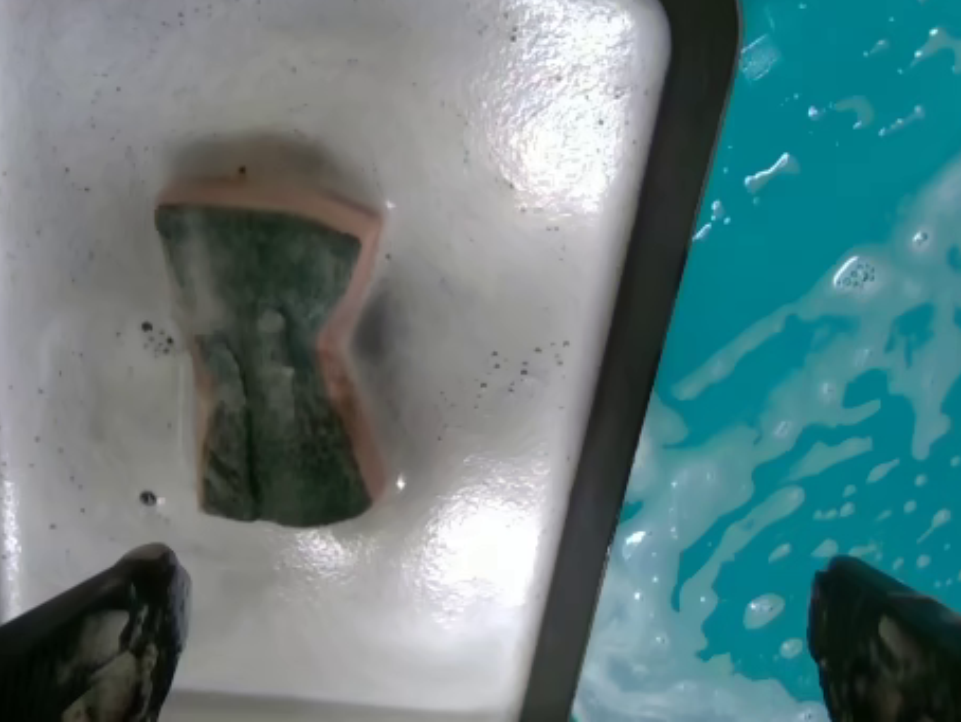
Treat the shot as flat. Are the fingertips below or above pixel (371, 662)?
Above.
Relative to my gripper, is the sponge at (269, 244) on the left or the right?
Left.
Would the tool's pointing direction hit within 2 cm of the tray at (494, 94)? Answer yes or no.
No.
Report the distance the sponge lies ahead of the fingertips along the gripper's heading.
Approximately 8.7 cm.
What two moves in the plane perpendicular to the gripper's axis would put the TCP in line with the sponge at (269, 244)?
Left: 5.5 cm / up: 2.1 cm.
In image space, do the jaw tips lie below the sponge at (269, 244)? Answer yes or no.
Yes.
